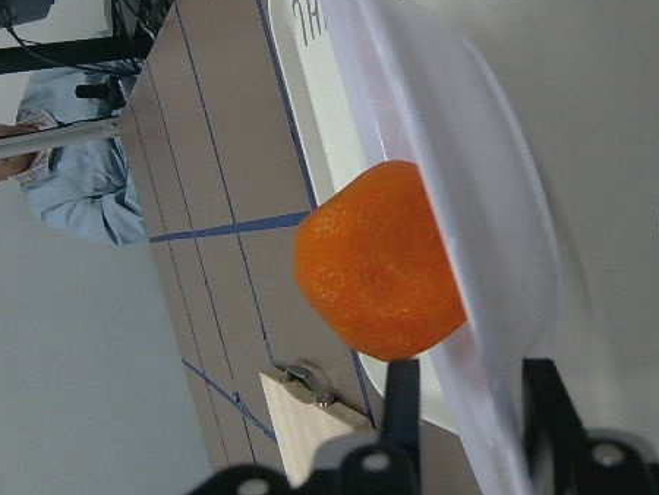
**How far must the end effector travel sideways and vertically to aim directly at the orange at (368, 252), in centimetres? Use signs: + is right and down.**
[-2.5, -3.2]

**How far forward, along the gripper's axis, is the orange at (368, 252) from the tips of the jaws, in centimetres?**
2.1

